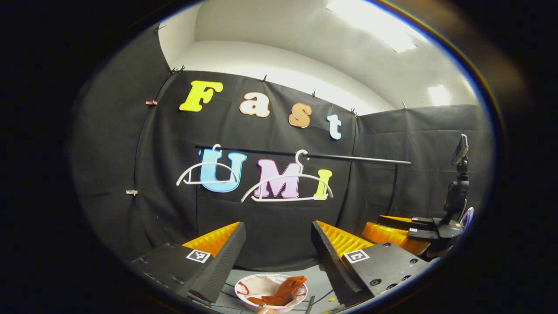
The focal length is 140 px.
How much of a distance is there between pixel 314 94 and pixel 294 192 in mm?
1113

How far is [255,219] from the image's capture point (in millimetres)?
892

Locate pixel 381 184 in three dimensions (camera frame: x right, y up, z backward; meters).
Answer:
(0.762, -0.212, -0.811)

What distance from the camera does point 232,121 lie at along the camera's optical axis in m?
0.940

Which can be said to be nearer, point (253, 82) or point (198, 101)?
point (198, 101)

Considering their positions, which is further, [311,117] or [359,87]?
[359,87]

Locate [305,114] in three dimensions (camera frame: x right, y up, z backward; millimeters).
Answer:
(230, 440, -1129)

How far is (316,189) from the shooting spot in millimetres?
1015

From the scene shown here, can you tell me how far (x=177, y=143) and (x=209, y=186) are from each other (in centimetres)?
41.2

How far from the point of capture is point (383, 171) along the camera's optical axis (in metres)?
0.832

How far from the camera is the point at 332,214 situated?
102.9cm

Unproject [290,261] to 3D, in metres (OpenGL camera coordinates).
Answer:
(0.106, -1.029, -0.928)

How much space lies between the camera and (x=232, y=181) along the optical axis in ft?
2.754

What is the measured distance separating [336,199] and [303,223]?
0.350 metres

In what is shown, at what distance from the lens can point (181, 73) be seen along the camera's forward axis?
82.5 centimetres

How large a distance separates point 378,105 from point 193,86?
2713mm

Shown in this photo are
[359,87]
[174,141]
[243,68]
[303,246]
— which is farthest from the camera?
[359,87]

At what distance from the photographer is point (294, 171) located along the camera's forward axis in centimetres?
97.3

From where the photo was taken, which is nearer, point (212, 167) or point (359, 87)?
point (212, 167)

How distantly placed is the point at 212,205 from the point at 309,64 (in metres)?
2.411

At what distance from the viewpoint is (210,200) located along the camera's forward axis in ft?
2.655

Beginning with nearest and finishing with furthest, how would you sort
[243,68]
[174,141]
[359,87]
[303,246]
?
[174,141], [303,246], [243,68], [359,87]

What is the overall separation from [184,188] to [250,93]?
959mm
